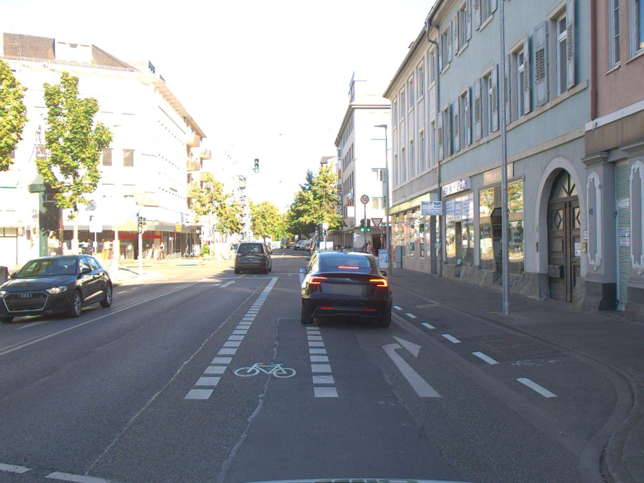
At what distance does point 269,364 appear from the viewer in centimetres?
889

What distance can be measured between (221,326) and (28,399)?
6.34m

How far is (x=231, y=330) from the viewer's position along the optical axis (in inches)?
487

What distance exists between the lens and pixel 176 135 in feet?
236

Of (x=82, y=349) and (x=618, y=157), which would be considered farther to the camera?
(x=618, y=157)

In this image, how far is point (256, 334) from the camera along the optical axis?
11.8m

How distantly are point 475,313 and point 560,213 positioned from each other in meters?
4.23

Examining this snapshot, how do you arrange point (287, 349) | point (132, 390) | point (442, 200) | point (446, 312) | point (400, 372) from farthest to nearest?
point (442, 200) > point (446, 312) > point (287, 349) > point (400, 372) > point (132, 390)

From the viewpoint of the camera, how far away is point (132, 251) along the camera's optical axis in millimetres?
60322

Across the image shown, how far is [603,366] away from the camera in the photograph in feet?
26.7

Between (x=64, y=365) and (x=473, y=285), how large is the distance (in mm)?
17097

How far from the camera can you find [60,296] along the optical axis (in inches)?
577

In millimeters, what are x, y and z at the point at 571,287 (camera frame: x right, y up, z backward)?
(6287, -1095, -16282)

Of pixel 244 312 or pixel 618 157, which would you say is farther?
pixel 244 312

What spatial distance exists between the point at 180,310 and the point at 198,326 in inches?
137

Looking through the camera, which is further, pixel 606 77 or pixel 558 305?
pixel 558 305

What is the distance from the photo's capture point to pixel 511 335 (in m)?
11.2

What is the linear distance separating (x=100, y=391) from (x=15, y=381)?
4.54 feet

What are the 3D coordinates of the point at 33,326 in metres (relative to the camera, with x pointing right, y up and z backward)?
(-6.42, -1.80, -14.59)

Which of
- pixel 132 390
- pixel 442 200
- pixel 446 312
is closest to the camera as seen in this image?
pixel 132 390

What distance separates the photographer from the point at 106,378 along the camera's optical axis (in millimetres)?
7723

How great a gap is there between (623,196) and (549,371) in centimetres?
682

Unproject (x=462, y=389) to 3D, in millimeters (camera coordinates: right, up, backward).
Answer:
(1602, -1602, -7394)
